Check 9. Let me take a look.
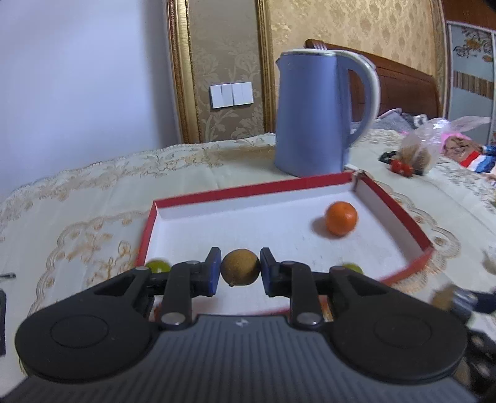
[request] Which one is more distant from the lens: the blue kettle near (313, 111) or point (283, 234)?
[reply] blue kettle near (313, 111)
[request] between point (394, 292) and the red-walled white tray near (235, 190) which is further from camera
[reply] red-walled white tray near (235, 190)
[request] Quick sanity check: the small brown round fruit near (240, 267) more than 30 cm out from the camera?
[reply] nope
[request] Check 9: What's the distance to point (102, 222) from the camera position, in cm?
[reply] 32.4
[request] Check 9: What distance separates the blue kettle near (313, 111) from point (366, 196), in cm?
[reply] 16.1
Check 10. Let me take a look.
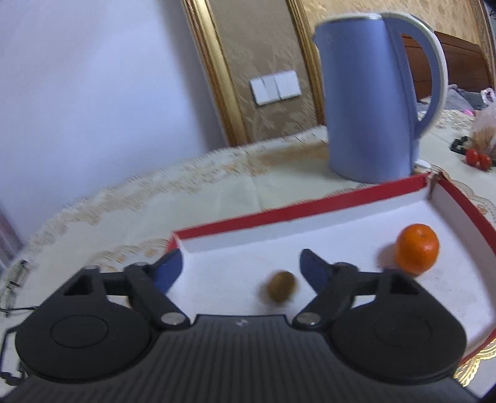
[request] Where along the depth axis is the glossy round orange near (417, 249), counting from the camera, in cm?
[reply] 14.0
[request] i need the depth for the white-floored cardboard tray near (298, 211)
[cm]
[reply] 23.3
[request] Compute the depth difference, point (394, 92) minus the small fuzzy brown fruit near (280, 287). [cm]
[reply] 3.8
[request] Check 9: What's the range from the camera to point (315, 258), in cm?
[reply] 24.2
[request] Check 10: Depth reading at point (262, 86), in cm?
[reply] 72.1
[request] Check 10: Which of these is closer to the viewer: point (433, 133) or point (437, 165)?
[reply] point (437, 165)
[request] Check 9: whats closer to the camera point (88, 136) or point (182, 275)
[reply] point (182, 275)
